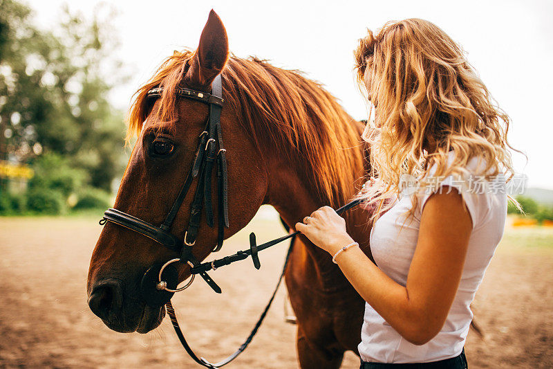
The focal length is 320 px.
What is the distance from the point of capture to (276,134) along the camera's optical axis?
1634mm

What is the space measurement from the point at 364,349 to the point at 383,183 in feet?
2.20

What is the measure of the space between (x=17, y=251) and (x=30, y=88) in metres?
17.3

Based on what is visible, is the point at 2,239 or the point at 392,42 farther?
the point at 2,239

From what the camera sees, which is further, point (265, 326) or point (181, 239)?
point (265, 326)

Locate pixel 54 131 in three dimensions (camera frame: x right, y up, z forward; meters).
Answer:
(-15.50, 3.71, 22.58)

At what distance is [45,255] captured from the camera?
943 centimetres

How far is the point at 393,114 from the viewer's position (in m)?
1.20

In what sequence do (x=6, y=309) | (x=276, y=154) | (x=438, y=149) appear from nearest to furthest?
(x=438, y=149)
(x=276, y=154)
(x=6, y=309)

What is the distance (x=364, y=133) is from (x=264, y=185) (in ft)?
1.78

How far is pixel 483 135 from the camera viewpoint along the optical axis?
3.71 ft

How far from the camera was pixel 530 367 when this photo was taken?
4.36 m

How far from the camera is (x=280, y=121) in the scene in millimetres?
1625

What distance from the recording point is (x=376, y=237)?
48.2 inches

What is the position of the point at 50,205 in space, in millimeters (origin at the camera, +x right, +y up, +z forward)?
(-14094, -1295, 20219)

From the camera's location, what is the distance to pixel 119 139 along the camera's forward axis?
82.7 ft

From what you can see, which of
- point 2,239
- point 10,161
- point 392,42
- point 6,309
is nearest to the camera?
point 392,42

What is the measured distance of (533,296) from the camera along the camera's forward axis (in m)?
7.33

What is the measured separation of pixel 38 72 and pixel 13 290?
73.1ft

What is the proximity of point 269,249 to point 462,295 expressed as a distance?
517 inches

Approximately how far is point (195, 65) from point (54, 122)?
2644cm

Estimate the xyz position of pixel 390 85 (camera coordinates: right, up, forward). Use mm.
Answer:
(444, 386, 1266)

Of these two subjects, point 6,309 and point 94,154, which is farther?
point 94,154
